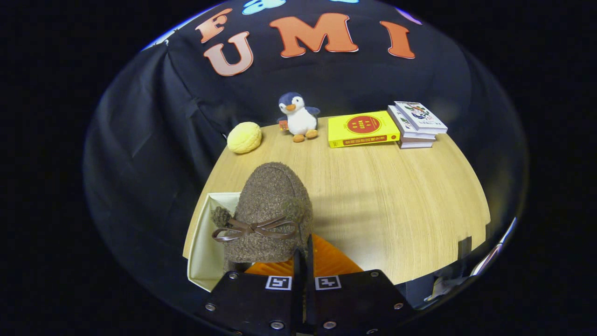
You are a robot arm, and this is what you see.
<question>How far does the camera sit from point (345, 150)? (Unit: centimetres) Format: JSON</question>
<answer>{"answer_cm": 53.3}</answer>
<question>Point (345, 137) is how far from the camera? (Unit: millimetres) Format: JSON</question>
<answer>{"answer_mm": 511}</answer>
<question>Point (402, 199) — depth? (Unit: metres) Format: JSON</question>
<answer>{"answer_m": 0.370}</answer>
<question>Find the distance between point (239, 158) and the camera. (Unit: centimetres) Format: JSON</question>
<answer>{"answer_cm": 64.0}</answer>
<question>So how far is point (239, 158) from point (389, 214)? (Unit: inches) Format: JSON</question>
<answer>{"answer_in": 24.7}</answer>
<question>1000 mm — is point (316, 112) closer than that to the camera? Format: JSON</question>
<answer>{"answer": true}</answer>
